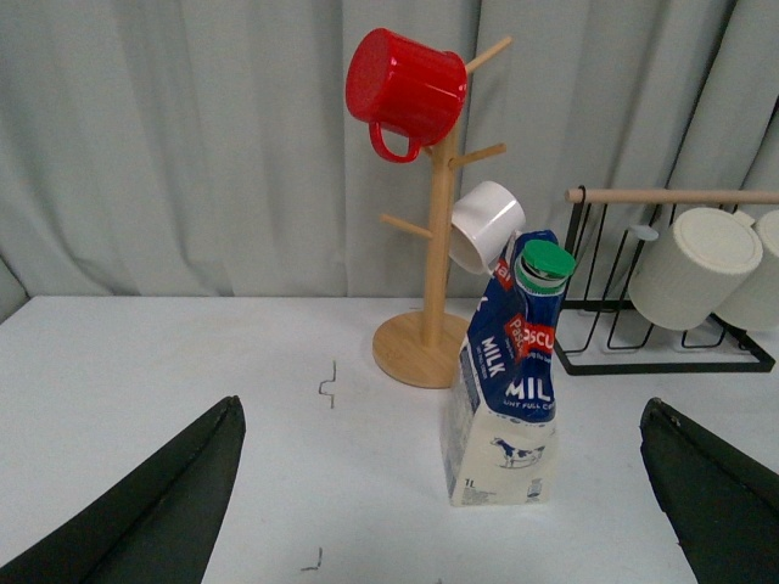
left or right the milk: right
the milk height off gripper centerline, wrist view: 0.13 m down
